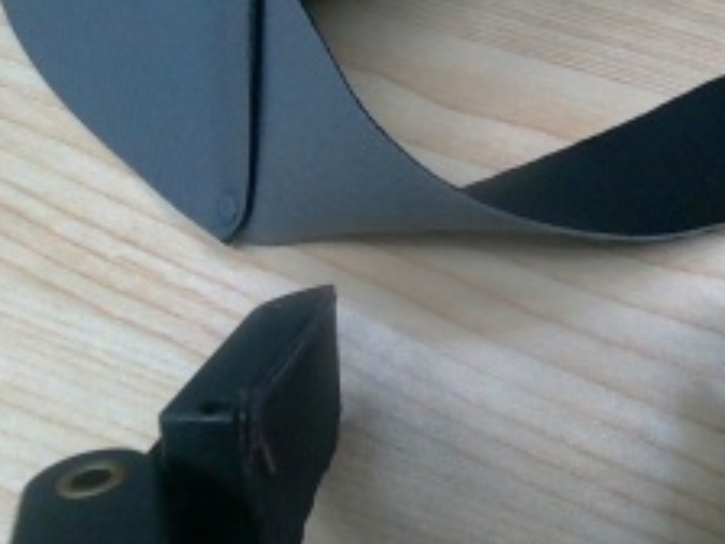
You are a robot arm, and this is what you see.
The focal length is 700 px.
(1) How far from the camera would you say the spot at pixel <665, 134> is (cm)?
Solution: Approximately 12.5 centimeters.
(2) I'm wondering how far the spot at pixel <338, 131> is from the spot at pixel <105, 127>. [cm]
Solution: Approximately 6.2 centimeters.
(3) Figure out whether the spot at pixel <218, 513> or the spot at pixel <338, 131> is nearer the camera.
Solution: The spot at pixel <218, 513>.
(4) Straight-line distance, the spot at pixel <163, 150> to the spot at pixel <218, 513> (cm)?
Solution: Approximately 7.9 centimeters.
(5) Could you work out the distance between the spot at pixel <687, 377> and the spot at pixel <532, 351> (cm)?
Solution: Approximately 2.5 centimeters.
